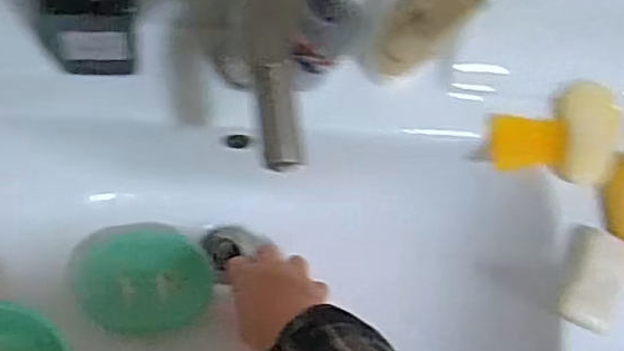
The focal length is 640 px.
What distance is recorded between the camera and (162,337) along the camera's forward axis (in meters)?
0.612

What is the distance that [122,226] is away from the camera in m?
0.650

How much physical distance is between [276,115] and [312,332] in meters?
0.159

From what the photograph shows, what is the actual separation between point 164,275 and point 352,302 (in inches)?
7.69

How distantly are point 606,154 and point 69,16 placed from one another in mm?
465

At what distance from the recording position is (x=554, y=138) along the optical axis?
616mm

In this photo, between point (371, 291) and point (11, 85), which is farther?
point (371, 291)

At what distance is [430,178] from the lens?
642 millimetres

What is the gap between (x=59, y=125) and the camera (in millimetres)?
599

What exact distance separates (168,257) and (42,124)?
0.182 metres

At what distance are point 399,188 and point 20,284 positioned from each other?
384mm

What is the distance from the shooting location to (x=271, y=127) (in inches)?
17.56

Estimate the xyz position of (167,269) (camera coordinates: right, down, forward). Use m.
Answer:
(-0.149, 0.096, 0.642)

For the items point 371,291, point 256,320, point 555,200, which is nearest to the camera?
point 256,320

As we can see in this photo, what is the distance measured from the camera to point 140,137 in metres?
0.636

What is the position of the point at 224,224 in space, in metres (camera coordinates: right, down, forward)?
(-0.095, 0.052, 0.678)

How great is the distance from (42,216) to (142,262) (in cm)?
11.0

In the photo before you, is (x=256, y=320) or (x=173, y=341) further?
(x=173, y=341)

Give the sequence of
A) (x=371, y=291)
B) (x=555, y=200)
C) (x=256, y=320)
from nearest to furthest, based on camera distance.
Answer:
(x=256, y=320), (x=555, y=200), (x=371, y=291)

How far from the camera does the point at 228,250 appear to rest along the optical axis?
0.671 m

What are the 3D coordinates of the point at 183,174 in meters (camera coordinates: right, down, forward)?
(-0.135, -0.001, 0.658)

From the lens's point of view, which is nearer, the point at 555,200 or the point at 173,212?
the point at 555,200

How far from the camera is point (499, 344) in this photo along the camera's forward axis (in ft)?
1.979
